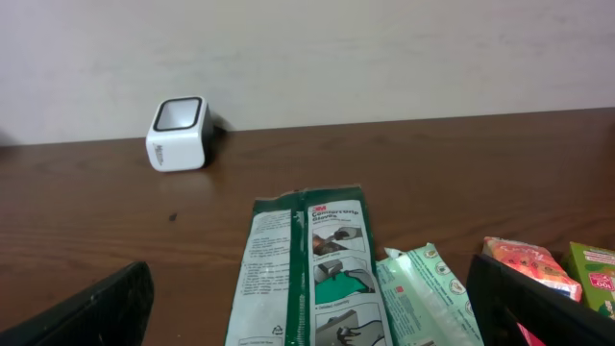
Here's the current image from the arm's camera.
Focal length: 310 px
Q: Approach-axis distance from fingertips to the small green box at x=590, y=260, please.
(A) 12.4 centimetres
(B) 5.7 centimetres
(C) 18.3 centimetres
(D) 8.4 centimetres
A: (A) 12.4 centimetres
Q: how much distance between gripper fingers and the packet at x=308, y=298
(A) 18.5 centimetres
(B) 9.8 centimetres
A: (A) 18.5 centimetres
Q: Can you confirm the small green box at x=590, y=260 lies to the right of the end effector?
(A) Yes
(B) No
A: (A) Yes
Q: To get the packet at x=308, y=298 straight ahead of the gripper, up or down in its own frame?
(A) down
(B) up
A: (A) down
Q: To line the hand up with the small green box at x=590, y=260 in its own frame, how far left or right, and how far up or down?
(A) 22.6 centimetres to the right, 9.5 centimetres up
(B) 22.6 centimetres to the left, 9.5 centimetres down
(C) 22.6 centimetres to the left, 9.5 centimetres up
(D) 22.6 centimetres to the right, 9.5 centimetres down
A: (D) 22.6 centimetres to the right, 9.5 centimetres down
